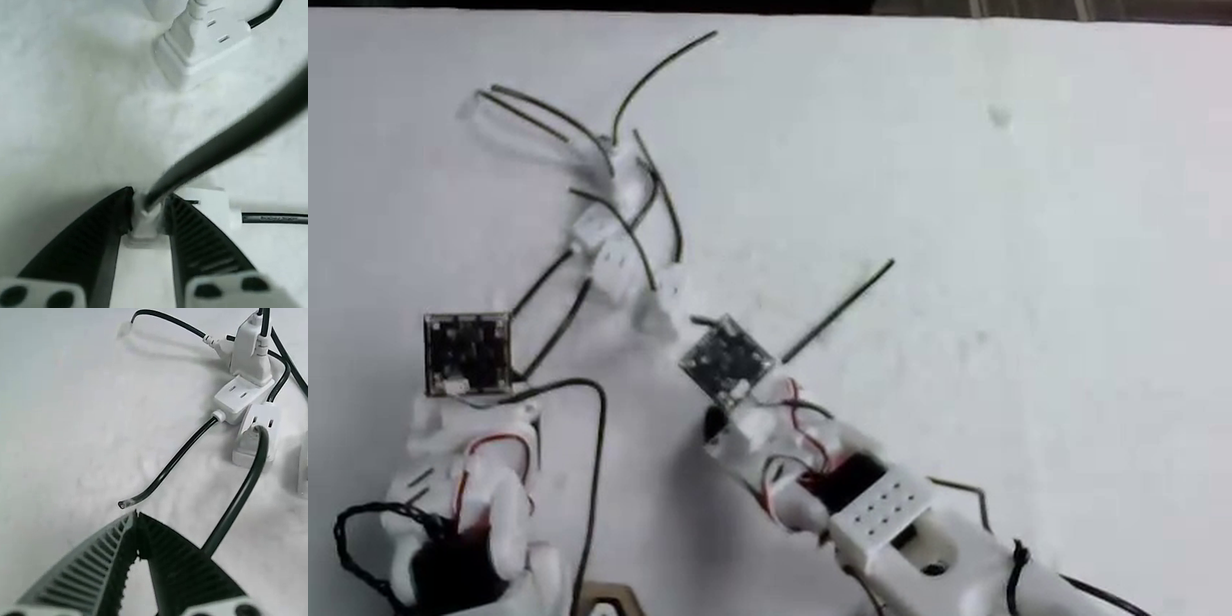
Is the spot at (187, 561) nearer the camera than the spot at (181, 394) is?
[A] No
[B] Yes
[B]
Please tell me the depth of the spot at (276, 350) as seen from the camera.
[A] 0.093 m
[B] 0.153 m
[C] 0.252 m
[C]
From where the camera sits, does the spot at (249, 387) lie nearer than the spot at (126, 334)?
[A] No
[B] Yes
[B]
